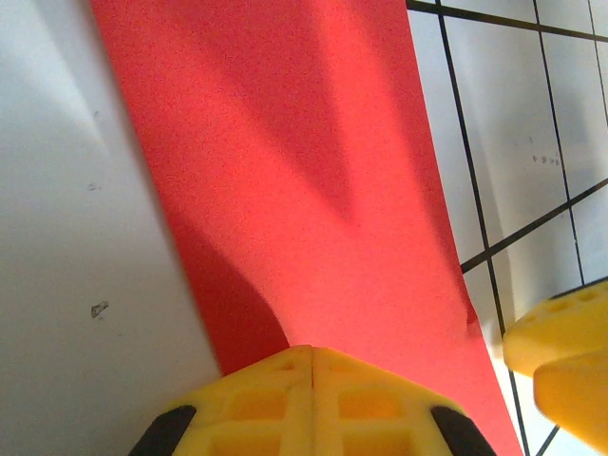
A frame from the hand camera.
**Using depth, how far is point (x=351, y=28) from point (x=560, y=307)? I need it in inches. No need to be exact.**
distance from point (x=351, y=28) to point (x=560, y=307) is roughly 5 inches

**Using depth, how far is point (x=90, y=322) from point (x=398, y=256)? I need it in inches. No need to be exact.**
distance from point (x=90, y=322) to point (x=398, y=256) is roughly 3 inches

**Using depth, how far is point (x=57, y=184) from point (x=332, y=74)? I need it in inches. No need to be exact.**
distance from point (x=57, y=184) to point (x=332, y=74) is roughly 3 inches

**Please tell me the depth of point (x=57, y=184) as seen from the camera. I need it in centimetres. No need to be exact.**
The camera sees point (x=57, y=184) at a depth of 7 centimetres.

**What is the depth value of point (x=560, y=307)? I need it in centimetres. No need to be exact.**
From the lens, point (x=560, y=307) is about 16 centimetres away.

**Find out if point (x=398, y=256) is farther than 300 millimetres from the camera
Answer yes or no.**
no

